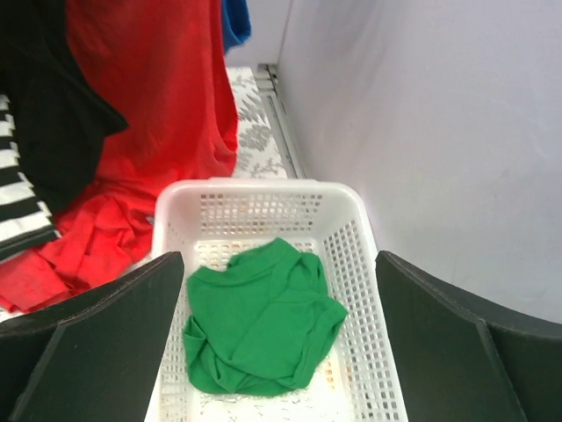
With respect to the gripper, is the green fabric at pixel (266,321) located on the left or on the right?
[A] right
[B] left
B
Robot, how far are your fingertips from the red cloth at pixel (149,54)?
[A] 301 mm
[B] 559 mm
A
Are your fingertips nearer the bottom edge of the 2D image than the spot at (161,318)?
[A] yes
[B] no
B
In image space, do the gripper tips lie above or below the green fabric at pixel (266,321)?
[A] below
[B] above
B
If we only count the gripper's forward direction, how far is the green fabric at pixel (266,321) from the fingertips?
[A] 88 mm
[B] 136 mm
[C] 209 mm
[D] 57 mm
A
